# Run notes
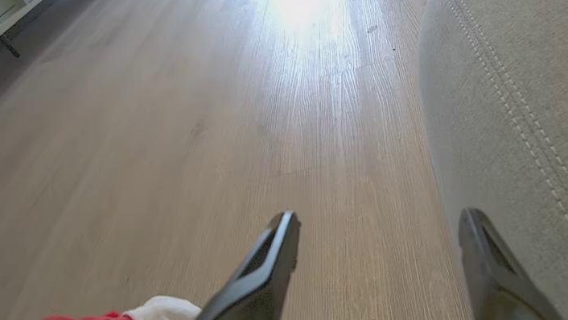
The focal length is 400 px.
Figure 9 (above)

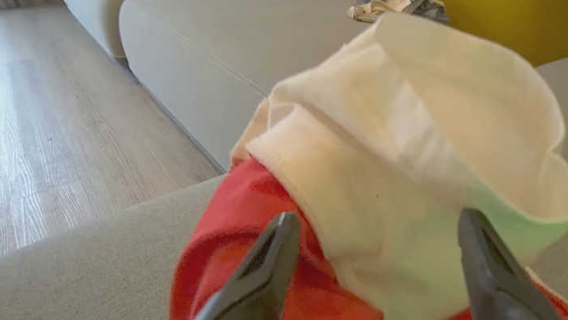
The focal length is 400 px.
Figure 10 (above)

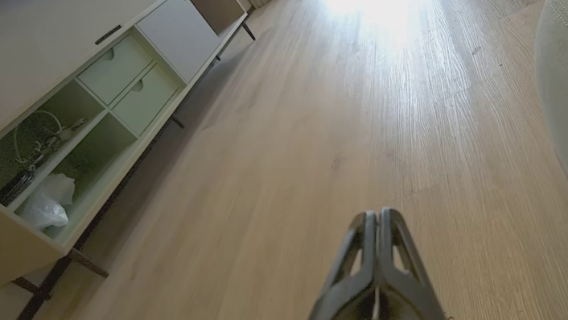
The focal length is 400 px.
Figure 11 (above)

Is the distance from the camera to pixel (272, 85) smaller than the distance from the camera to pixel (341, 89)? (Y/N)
N
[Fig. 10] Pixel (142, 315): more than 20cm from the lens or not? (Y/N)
Y
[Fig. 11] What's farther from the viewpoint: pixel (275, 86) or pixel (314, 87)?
pixel (275, 86)
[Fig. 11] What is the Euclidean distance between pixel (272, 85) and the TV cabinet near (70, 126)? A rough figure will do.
approx. 74cm
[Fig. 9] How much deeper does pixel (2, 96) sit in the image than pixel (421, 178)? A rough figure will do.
approx. 90cm
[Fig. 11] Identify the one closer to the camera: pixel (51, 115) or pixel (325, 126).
pixel (325, 126)
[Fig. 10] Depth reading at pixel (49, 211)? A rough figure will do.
approx. 100cm
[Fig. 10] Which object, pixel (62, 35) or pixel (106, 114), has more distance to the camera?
pixel (62, 35)
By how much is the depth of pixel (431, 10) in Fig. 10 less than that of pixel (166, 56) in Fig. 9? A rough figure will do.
52cm
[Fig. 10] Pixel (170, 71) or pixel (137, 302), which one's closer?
pixel (137, 302)
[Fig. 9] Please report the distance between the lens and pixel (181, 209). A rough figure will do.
approx. 75cm
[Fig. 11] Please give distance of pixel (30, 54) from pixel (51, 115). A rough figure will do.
approx. 41cm
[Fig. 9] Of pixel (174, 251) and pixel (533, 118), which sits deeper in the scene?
pixel (174, 251)
